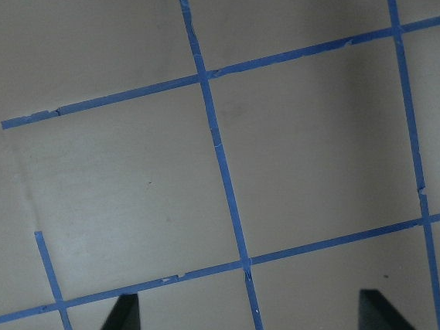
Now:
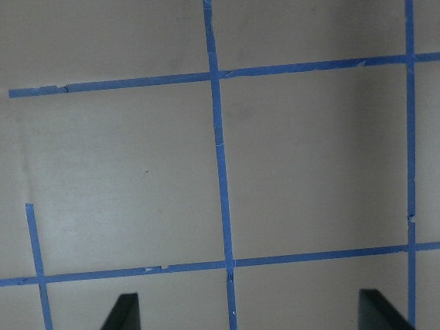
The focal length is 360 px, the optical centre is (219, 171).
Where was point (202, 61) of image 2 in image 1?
[189, 64]
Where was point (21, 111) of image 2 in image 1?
[16, 141]
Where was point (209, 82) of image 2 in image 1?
[198, 84]
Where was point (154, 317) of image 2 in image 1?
[178, 326]
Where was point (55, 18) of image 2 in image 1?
[36, 44]
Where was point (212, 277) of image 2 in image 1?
[230, 278]
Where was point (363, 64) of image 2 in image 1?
[350, 43]
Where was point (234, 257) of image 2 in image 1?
[249, 256]
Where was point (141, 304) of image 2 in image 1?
[164, 316]
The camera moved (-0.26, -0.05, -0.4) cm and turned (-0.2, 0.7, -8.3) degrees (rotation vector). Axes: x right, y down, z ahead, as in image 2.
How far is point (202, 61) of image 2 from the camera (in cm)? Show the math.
Match in image 1: (189, 64)
Lens distortion: small
Corrected for the turn = (189, 64) rotated by (0.2, -0.7, 8.3) degrees = (200, 59)
Disparity in x = 200 − 202 = -2 px, too small to triangulate
Depth by eye ≈ 42.9 cm
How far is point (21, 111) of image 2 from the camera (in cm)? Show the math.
Match in image 1: (16, 141)
Lens distortion: small
Corrected for the turn = (16, 141) rotated by (0.2, -0.7, 8.3) degrees = (17, 110)
Disparity in x = 17 − 21 = -4 px, too small to triangulate
Depth by eye ≈ 43.4 cm
